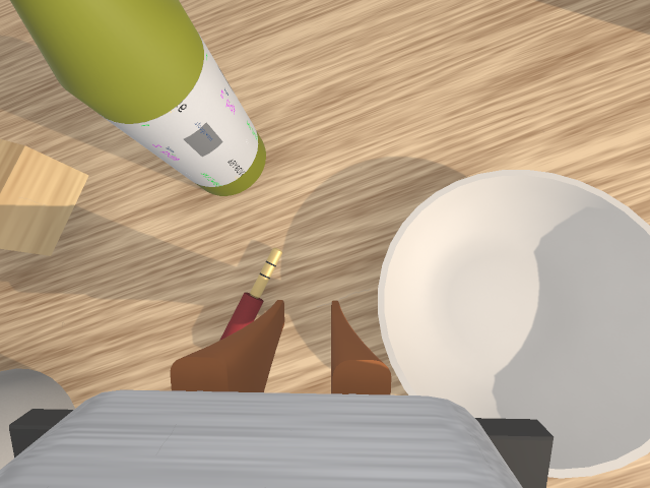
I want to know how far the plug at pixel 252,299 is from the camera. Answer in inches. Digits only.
5.9

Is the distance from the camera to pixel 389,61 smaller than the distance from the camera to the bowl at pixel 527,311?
no

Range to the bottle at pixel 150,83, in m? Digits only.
0.093

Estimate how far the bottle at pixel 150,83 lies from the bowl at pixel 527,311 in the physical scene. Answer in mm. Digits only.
189

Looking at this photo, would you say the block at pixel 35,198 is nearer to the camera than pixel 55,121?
yes

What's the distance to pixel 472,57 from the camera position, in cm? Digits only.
17.7

